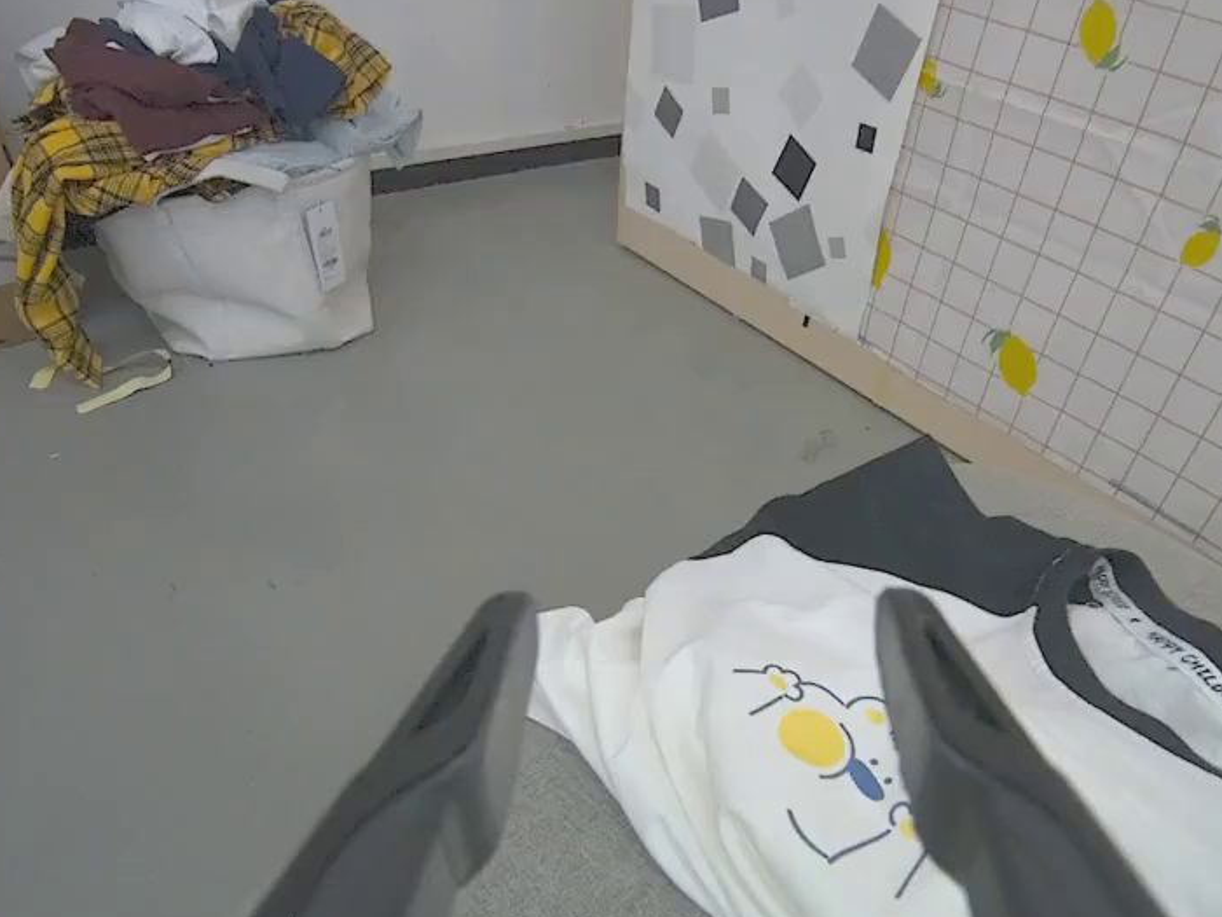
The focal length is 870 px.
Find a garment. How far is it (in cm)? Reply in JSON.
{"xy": [175, 107], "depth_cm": 91.5}
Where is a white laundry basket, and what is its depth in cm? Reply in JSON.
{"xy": [245, 264], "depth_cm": 104.4}
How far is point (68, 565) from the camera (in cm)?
85.3
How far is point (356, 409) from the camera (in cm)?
109.1
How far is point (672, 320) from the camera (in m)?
1.333
